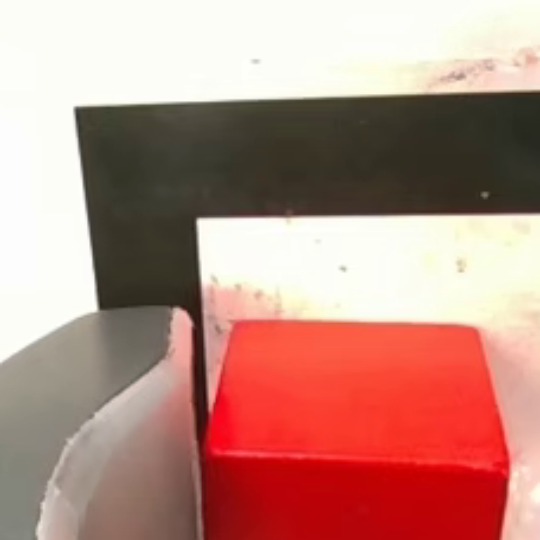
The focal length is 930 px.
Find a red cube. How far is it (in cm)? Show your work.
Location: (358, 451)
Opposite edges: (205, 494), (506, 503)
Size in pixels = √((506 − 205)² + (503 − 494)²) = 301 px
Real size ≈ 3.9 cm
Distance from the camera = focal length × real size / size in pixels = 930 × 3.9 / 301 = 12.0 cm
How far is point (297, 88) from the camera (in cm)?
13.6
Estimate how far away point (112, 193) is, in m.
0.15
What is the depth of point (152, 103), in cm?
14.0
